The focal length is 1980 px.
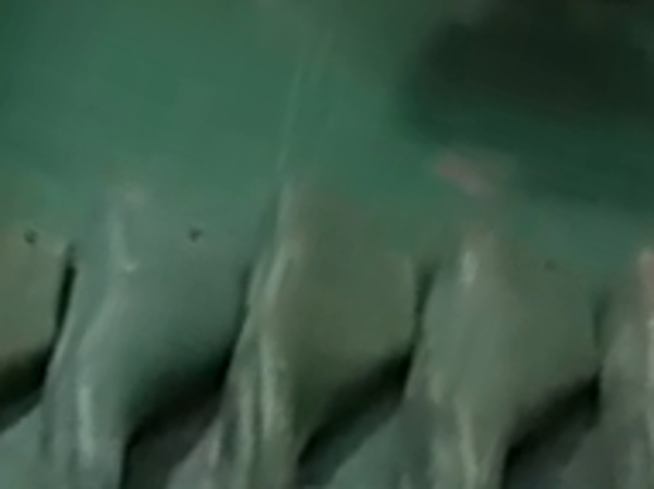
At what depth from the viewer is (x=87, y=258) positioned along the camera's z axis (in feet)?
3.111

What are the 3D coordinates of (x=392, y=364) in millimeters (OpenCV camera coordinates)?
(30, 55, 914)

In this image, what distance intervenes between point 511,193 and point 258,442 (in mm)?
249

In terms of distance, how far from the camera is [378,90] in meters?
1.083

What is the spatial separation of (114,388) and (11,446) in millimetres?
76

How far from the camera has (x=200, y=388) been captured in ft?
2.994

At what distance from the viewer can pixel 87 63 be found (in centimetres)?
112.3

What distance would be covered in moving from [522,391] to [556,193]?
19.4cm

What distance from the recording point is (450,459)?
33.14 inches

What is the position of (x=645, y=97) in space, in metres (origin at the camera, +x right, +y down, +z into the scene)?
(0.175, -0.081, 1.083)

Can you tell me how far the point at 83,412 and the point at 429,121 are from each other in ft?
0.997

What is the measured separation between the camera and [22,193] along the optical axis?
39.03 inches

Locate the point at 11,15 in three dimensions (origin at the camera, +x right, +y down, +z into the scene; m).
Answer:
(-0.180, -0.131, 1.147)

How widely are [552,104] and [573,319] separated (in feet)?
0.609

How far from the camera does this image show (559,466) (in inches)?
36.08

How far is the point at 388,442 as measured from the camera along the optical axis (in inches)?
35.53

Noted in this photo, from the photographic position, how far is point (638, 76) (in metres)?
1.086
